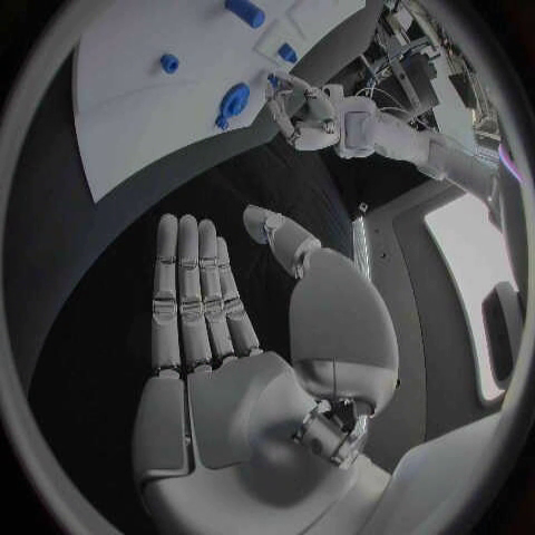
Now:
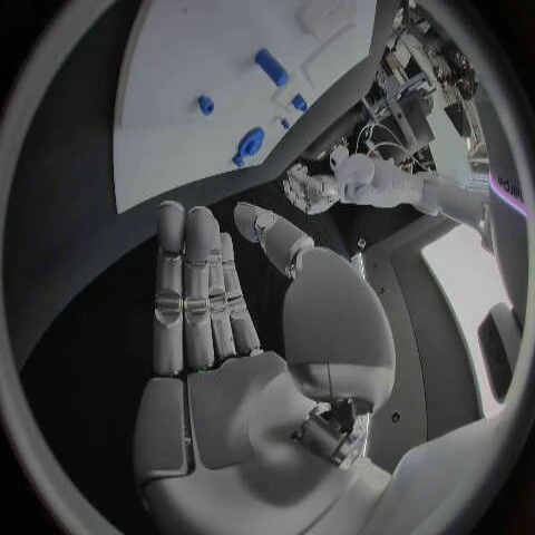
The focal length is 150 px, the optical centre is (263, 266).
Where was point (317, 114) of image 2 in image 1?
[310, 68]
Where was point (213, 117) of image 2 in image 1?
[180, 75]
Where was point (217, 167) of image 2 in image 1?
[199, 133]
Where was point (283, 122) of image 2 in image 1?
[270, 76]
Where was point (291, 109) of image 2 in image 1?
[278, 61]
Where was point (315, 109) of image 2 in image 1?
[308, 63]
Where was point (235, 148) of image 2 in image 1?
[217, 109]
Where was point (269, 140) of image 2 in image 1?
[255, 98]
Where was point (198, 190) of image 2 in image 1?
[182, 160]
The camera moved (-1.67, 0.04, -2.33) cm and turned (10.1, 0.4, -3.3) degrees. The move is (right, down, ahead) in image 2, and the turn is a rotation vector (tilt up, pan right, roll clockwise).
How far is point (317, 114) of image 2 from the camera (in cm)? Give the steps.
In image 1: (310, 68)
Lens distortion: too large to triangulate
Estimated depth ≈ 36.9 cm
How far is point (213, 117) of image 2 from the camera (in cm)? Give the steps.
In image 1: (180, 75)
Lens distortion: too large to triangulate
Estimated depth ≈ 15.0 cm
